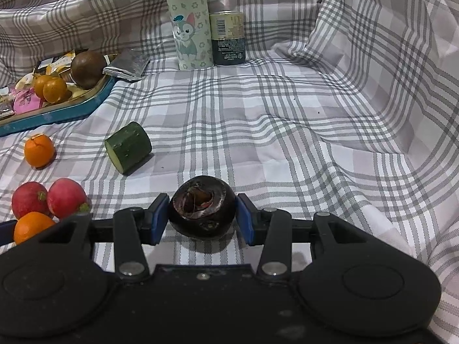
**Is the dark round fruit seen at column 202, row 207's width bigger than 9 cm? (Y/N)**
N

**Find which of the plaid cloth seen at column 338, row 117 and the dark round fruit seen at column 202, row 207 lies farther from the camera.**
plaid cloth

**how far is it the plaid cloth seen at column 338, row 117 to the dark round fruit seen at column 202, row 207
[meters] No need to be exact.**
0.20

